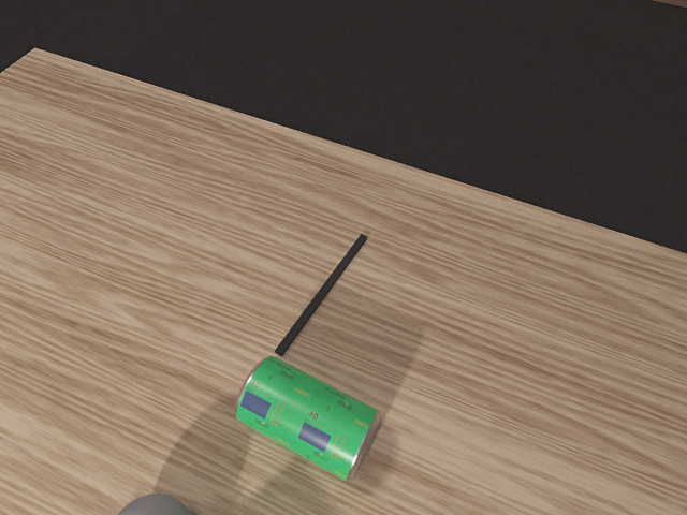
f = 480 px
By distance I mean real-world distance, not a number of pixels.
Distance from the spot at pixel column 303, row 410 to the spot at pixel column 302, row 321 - 0.130 m
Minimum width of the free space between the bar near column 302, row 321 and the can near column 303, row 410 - 0.022 m
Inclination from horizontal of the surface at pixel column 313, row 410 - 2°
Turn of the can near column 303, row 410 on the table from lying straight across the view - 27°
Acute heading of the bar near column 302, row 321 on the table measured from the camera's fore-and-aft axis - 30°
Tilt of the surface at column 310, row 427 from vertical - 63°
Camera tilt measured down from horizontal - 56°
